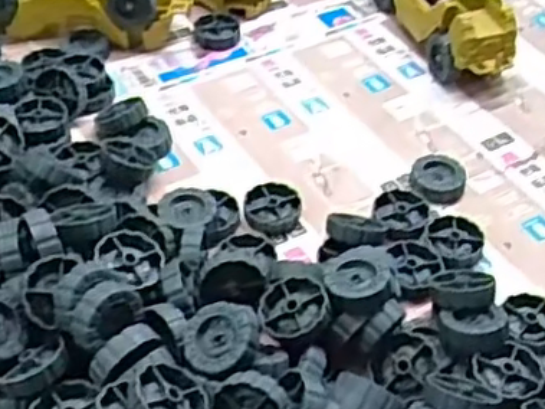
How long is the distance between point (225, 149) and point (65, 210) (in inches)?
6.00

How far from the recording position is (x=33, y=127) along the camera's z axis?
59.6 cm

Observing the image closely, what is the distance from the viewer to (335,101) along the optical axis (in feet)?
2.164

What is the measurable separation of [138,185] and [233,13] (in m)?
0.227

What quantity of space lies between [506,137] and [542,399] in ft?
0.800

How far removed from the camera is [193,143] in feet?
2.050

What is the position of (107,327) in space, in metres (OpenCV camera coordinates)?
(-0.084, 0.063, 0.431)

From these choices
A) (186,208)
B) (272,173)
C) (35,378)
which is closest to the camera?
(35,378)

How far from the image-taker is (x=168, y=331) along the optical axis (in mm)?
444

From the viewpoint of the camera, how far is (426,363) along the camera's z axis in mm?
465

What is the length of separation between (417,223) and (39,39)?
0.364 m

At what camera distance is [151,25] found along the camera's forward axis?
0.692 metres

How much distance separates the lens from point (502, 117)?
2.122ft

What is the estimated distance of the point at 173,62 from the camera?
2.277 ft

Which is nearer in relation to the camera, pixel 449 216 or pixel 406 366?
pixel 406 366

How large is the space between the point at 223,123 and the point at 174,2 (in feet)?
0.416

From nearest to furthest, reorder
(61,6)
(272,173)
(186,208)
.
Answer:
(186,208)
(272,173)
(61,6)

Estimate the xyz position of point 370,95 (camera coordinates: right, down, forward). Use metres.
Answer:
(0.077, -0.086, 0.665)

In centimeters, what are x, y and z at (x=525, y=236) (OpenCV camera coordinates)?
(17.1, 2.2, 56.0)

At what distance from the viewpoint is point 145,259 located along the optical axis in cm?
48.8

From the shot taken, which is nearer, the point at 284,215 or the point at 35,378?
the point at 35,378

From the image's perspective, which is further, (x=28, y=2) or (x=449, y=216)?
(x=28, y=2)

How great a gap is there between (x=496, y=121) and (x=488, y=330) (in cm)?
23.5
